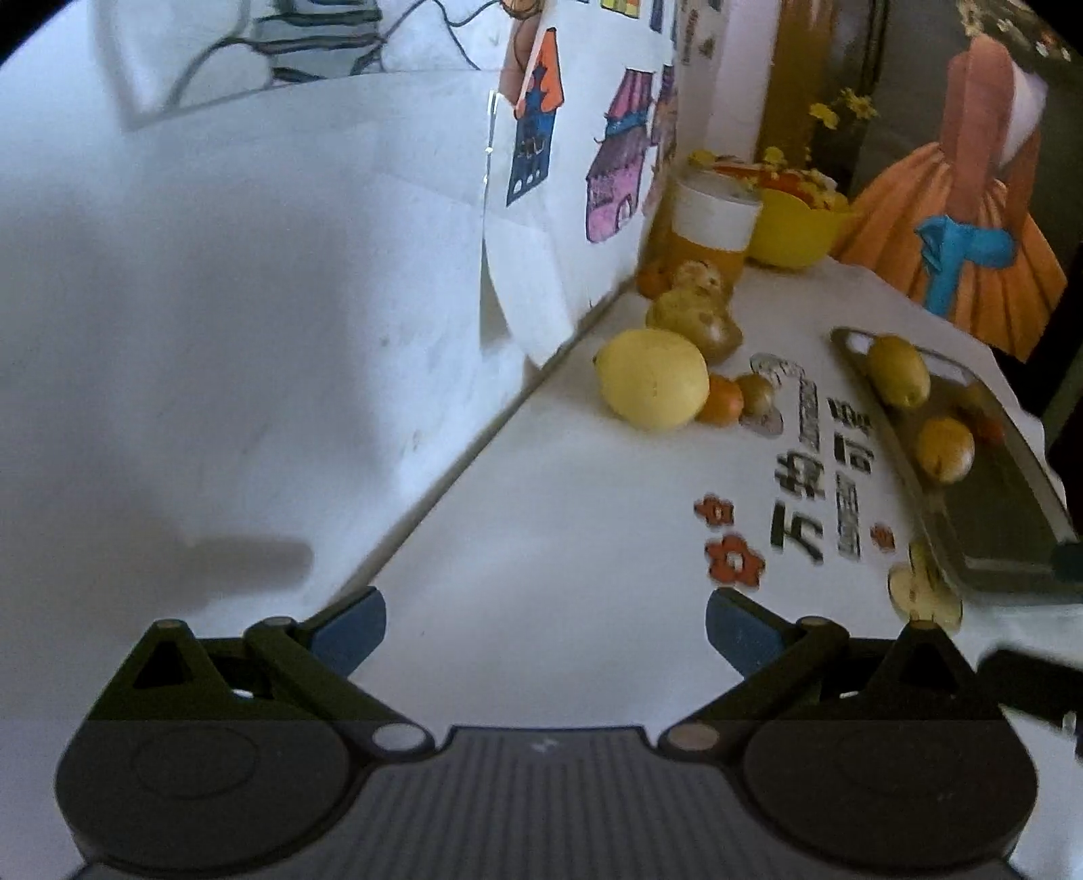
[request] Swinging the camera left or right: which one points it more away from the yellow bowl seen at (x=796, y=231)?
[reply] left
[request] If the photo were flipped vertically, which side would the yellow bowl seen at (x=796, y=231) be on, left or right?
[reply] right
